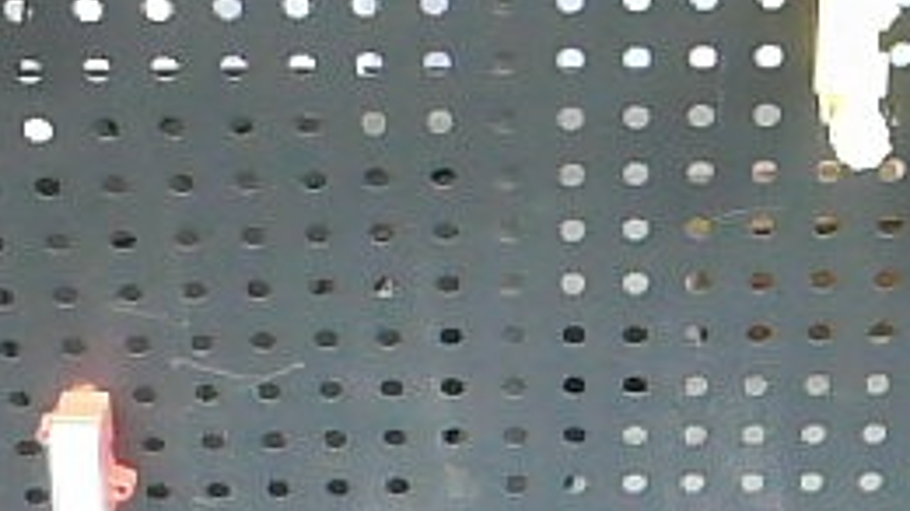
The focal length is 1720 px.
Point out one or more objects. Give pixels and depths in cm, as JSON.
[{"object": "yellow terminal block", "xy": [852, 68], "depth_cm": 36.7}, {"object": "red white connector block", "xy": [89, 477], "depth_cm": 43.7}]
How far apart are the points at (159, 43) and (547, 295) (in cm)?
11.5
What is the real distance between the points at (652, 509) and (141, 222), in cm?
15.7
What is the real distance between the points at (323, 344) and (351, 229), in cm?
3.5
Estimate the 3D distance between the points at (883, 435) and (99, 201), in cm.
21.0
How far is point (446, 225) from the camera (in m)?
0.428
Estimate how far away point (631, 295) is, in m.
0.437
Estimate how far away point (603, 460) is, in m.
0.459
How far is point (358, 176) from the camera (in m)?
0.420
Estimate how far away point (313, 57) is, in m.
0.404
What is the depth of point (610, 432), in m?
0.454
